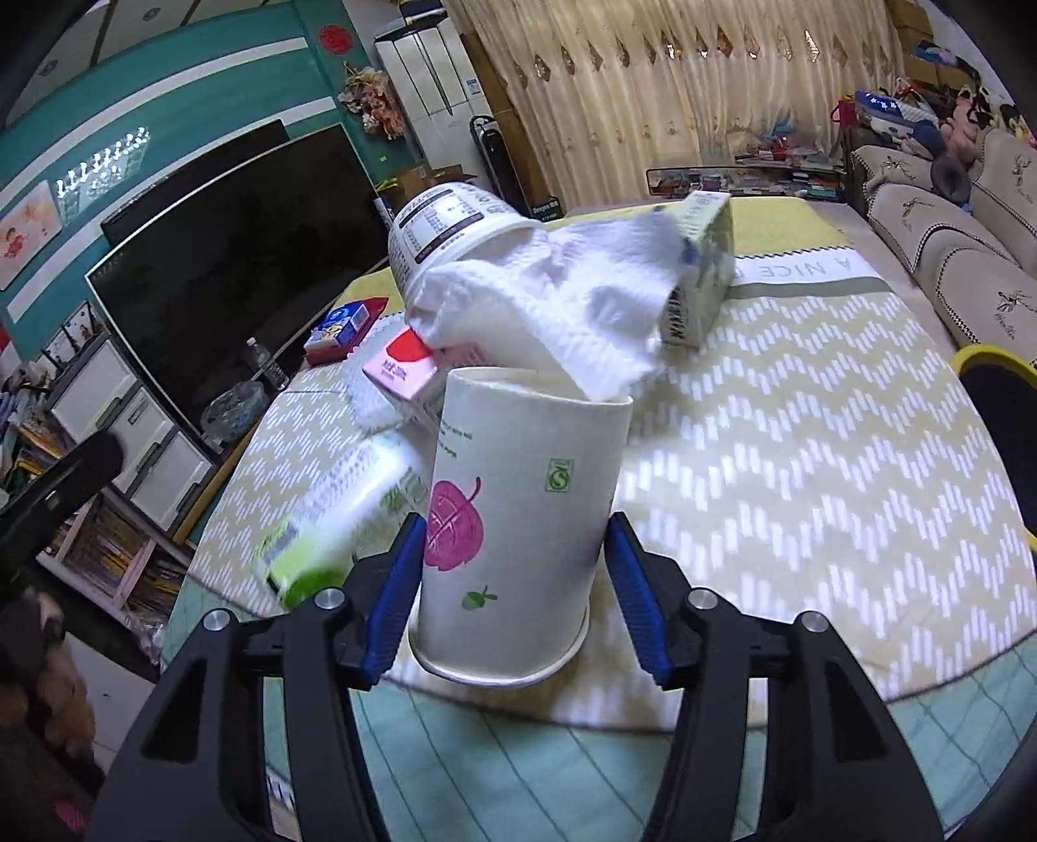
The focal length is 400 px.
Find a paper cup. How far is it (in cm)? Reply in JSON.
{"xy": [527, 457], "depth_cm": 9.3}
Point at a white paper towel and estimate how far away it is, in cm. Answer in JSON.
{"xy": [574, 299], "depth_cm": 16.8}
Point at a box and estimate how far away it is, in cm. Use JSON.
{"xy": [704, 214], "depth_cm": 21.8}
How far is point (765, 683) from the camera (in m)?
0.100
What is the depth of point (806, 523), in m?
0.135
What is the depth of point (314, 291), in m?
1.609
